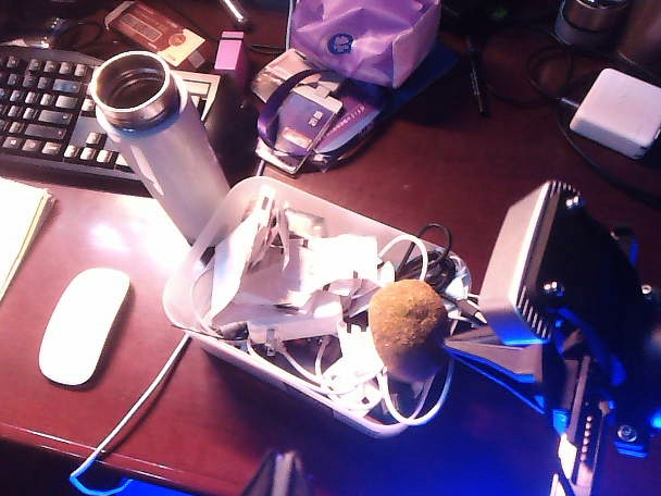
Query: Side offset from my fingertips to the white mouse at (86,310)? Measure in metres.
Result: 0.229 m to the left
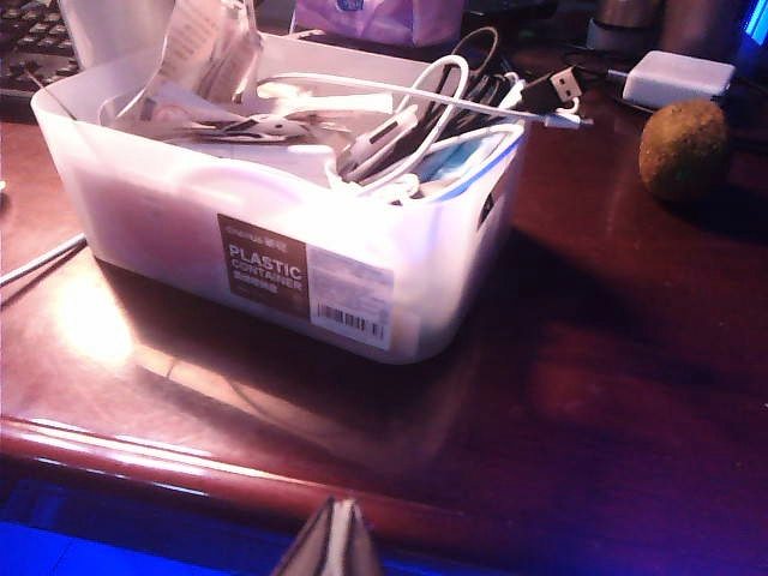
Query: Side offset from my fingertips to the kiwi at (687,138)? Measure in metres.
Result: 0.183 m to the right
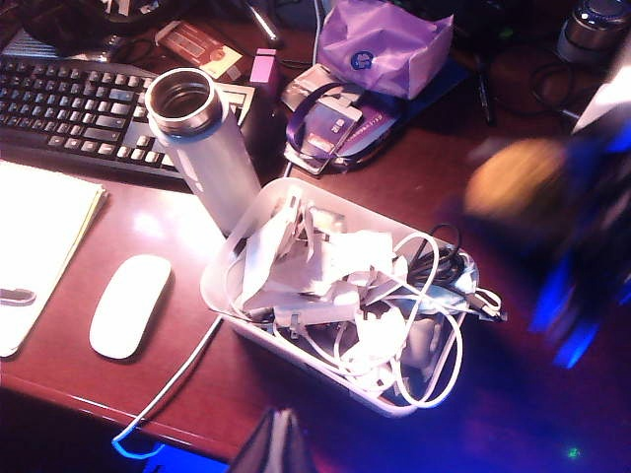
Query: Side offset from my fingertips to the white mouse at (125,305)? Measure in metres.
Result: 0.207 m to the left
